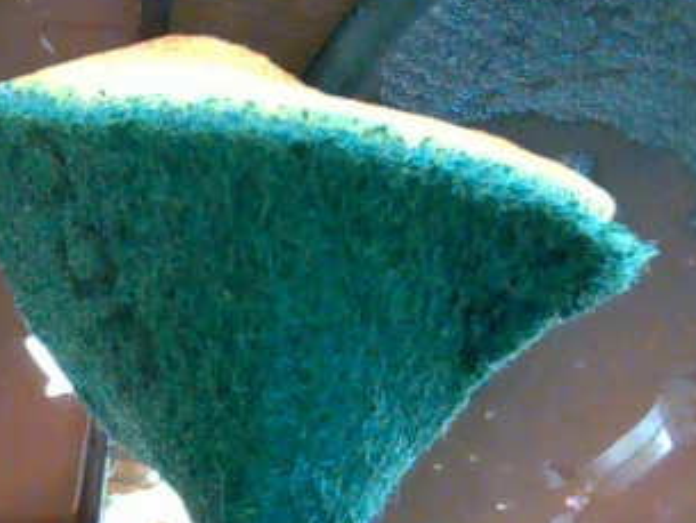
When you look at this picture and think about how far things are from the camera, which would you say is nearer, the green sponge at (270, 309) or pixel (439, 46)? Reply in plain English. Pretty sure it's the green sponge at (270, 309).
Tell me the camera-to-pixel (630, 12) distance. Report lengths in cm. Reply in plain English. I'd say 20.7 cm.
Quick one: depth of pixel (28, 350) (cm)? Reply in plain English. Close to 20.0 cm.
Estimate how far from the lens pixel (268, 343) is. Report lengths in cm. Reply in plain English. I'd estimate 6.5 cm.
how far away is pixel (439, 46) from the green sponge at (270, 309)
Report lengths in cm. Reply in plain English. Roughly 14.9 cm.
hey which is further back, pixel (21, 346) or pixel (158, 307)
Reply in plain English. The farther one is pixel (21, 346).
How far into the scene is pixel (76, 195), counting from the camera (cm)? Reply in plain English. Roughly 6.6 cm.
